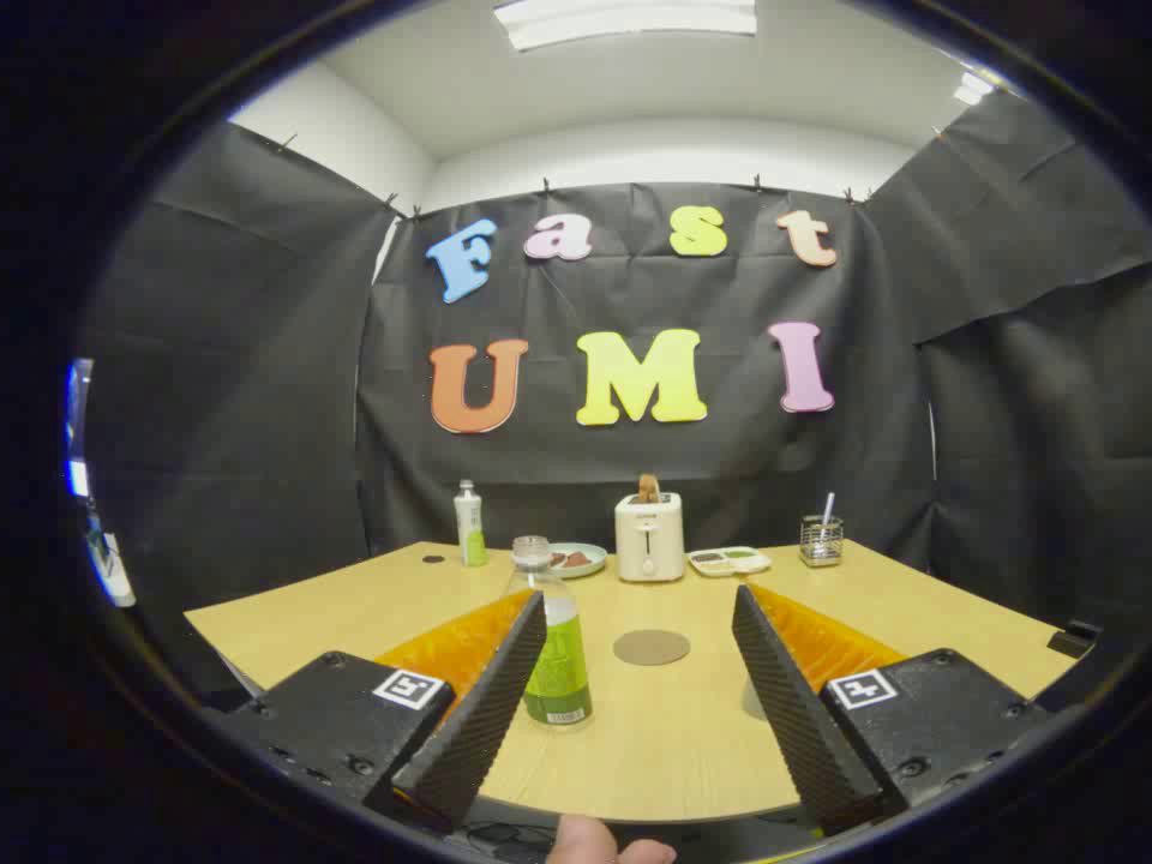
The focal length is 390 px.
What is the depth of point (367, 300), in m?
1.005
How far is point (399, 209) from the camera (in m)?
1.092
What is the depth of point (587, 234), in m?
1.086
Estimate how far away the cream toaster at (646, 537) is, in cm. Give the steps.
Physical span ≈ 12.3 cm
Edges: (616, 537), (683, 537)
Span in the image = 683 - 616 = 67 px
Depth = focal length · physical span / span in the image = 390 · 12.3 / 67 = 71.6 cm
